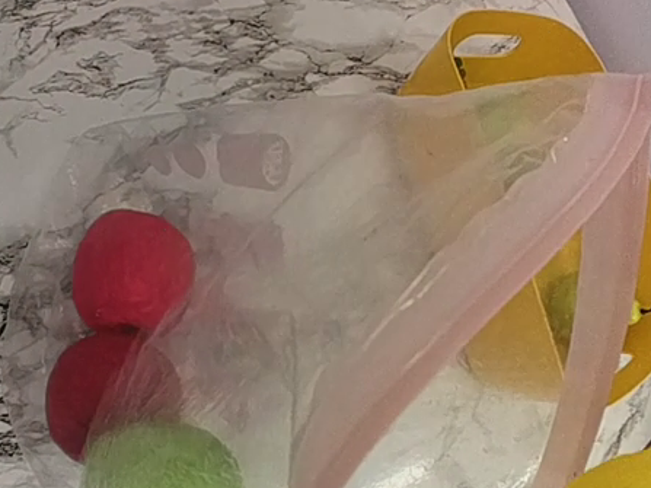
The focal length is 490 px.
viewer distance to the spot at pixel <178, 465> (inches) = 7
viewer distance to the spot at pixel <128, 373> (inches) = 9
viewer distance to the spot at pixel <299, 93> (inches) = 16
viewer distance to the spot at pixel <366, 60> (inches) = 17
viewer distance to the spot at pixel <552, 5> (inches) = 24
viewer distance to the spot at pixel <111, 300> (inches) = 10
